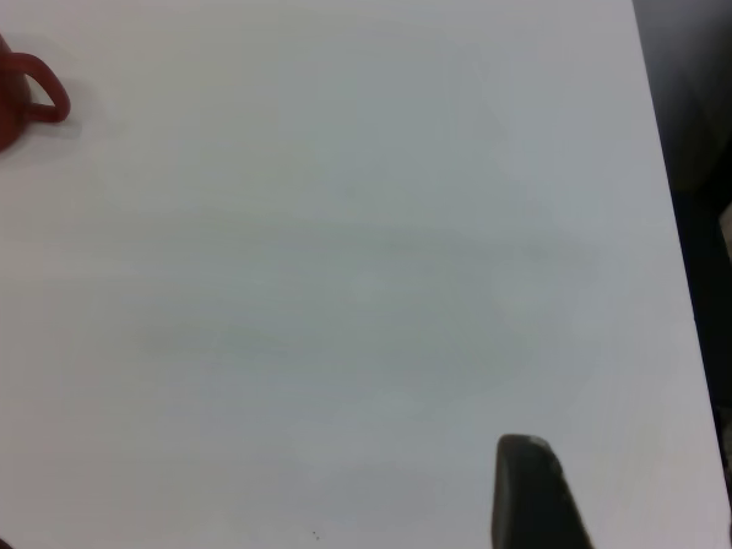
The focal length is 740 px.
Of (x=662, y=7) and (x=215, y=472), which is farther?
(x=662, y=7)

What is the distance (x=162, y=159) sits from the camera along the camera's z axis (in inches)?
22.28

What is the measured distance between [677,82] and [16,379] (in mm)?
896

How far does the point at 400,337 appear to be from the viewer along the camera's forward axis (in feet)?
1.654

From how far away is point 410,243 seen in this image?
1.774 feet

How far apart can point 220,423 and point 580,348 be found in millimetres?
243

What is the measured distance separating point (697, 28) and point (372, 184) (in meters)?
0.603

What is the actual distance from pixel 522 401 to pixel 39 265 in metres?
0.341

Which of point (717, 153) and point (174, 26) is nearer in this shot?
point (174, 26)

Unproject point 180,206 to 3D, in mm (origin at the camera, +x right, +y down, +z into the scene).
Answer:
(-136, -50, 546)

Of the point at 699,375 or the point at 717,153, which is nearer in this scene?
the point at 699,375

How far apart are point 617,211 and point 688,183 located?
0.652 meters

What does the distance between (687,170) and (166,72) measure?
0.835 metres

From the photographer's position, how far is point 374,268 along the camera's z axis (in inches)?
20.83

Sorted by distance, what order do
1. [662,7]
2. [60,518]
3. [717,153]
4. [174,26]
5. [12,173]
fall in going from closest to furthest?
1. [60,518]
2. [12,173]
3. [174,26]
4. [662,7]
5. [717,153]

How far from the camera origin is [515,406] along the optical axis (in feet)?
1.589

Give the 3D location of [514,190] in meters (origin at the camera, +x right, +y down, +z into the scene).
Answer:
(0.112, -0.063, 0.567)

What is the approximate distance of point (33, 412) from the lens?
0.467 meters

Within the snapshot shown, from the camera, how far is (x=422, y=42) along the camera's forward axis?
2.091ft

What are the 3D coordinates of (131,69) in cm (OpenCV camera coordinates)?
(-19.0, -16.7, 60.8)

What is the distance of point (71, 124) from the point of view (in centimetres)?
57.8

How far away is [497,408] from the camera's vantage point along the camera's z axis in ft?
1.584

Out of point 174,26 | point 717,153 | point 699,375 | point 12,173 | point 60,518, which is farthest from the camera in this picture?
point 717,153
